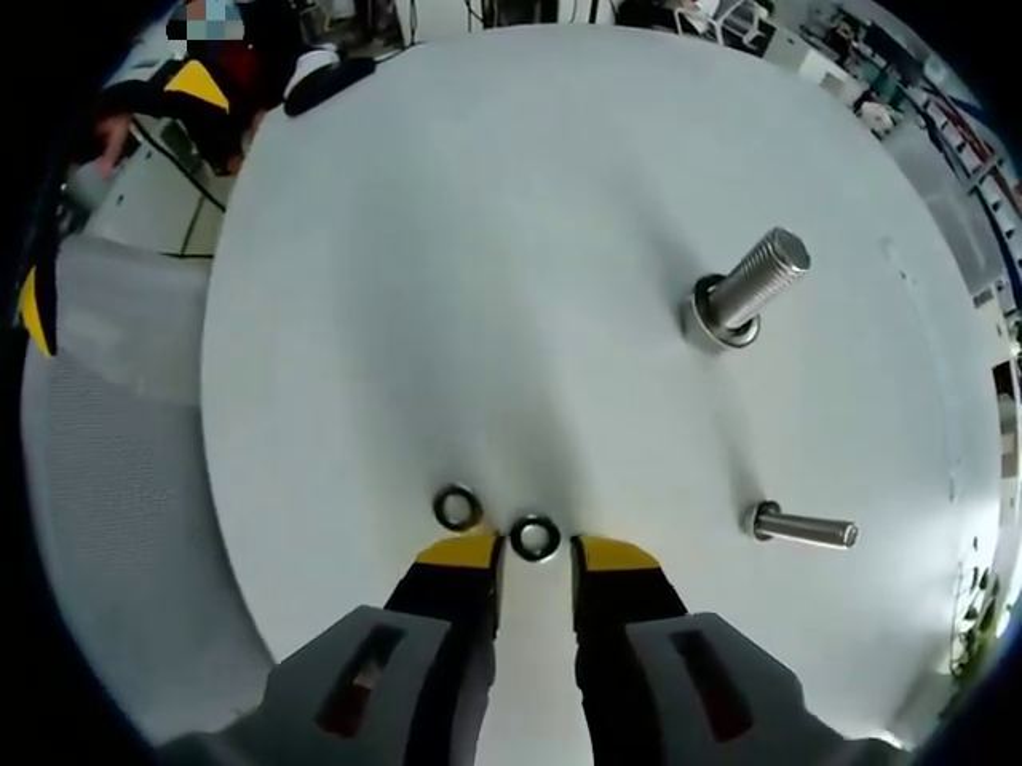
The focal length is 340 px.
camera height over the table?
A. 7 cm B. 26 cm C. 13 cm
C
